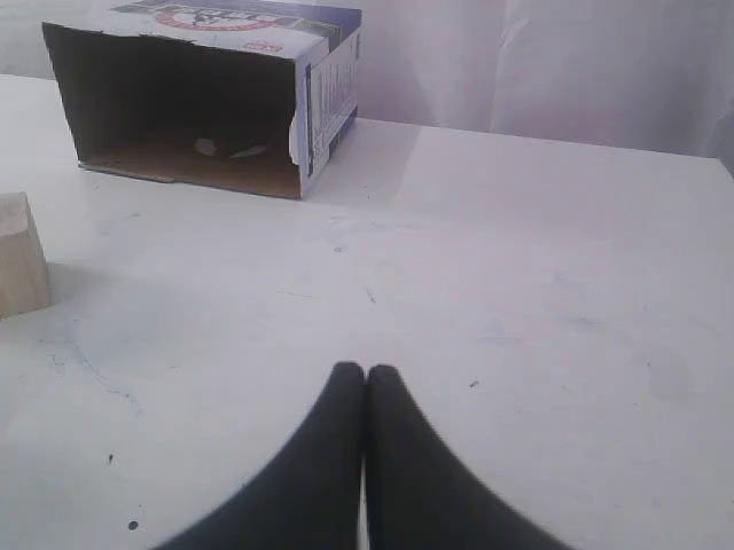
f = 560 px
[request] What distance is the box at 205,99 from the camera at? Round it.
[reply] 70 cm
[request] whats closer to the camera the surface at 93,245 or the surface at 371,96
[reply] the surface at 93,245
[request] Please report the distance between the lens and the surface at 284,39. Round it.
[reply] 52 cm
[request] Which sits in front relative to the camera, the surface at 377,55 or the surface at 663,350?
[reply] the surface at 663,350
